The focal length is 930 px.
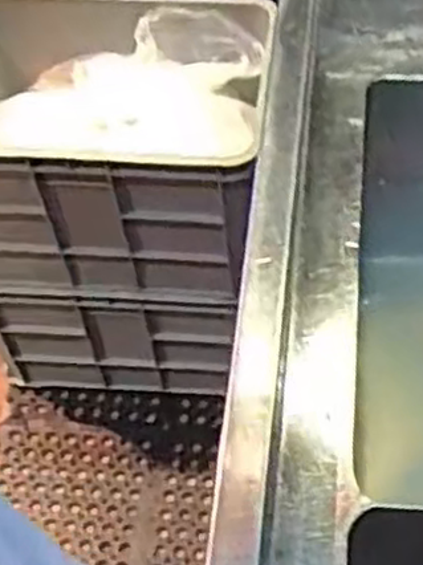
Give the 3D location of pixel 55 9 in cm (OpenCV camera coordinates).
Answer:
(-26.9, -47.3, 171.3)

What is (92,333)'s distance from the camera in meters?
1.696

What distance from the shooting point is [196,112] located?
1.708m

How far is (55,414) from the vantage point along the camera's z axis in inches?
72.84

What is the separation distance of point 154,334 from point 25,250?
0.890ft

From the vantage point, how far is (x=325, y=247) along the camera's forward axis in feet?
3.001

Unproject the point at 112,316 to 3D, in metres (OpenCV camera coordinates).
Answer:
(-0.173, 0.061, 1.653)

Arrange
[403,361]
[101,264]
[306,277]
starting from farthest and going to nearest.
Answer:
1. [101,264]
2. [403,361]
3. [306,277]

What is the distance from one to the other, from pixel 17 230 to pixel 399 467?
727 millimetres

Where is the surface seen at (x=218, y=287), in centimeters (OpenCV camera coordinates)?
(1.2, 0.9, 153.6)

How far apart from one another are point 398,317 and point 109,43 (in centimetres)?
82.8

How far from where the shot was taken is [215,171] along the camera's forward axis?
1.331 metres

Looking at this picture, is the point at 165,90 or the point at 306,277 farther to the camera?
the point at 165,90

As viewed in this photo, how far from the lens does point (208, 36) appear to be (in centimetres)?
162.4

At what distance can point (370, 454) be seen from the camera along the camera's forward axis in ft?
3.866

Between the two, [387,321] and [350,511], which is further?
[387,321]

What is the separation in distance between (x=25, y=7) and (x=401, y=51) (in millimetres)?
859

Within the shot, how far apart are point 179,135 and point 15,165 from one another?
1.373 ft

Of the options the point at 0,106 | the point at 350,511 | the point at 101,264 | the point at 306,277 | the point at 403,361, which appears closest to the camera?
the point at 350,511

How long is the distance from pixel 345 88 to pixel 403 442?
0.446m

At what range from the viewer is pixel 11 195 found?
4.825 feet

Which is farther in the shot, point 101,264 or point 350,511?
point 101,264

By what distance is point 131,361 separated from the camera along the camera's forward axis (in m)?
1.742
